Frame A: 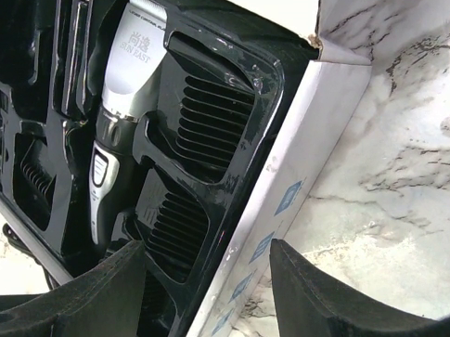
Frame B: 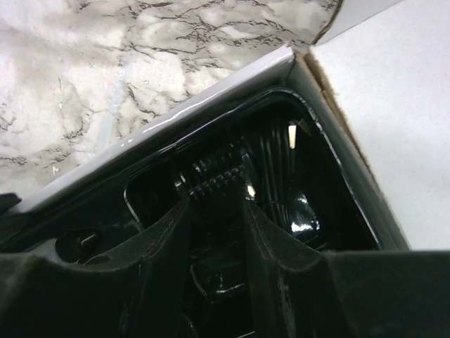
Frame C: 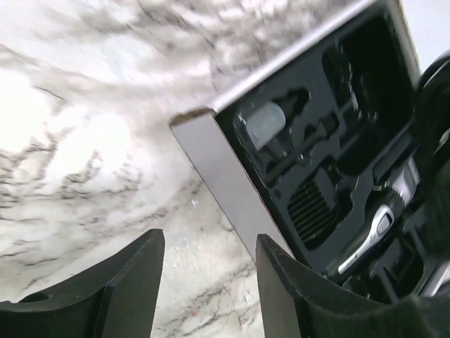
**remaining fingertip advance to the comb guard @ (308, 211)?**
roughly 6.4 cm

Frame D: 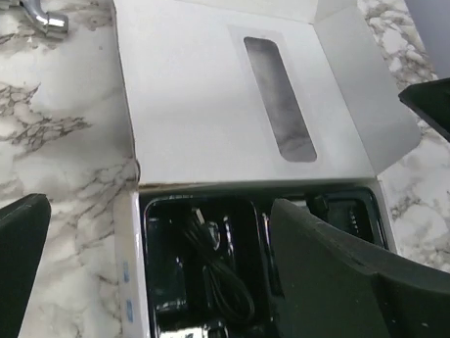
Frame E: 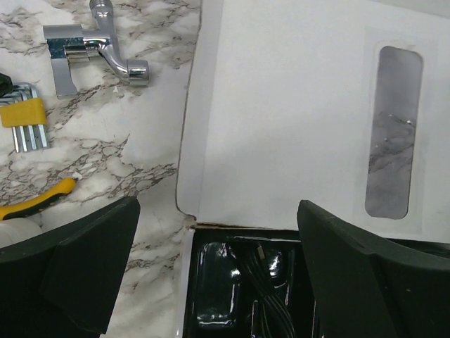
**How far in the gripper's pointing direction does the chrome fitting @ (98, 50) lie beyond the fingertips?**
roughly 15.4 cm

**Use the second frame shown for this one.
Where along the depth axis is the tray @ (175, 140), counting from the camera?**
roughly 14.8 cm

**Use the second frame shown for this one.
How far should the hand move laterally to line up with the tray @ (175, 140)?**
left by 2.1 cm

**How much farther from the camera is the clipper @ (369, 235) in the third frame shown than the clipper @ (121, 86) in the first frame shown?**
9.0 cm

